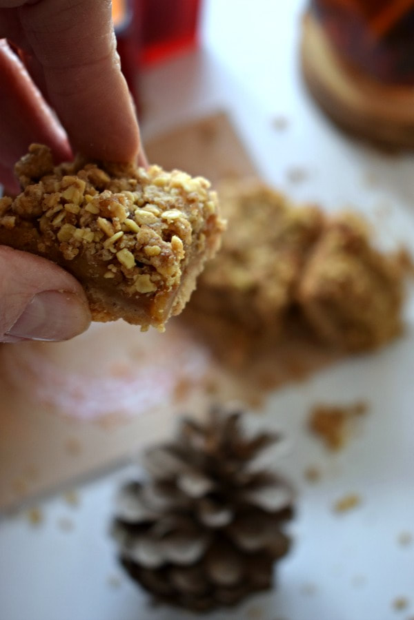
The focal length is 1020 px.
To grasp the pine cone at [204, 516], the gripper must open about 49 millimetres.
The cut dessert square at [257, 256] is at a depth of 328 millimetres.
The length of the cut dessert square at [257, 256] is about 44 millimetres.
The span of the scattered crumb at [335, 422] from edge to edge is 14 millimetres.
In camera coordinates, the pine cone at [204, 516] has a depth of 279 millimetres.
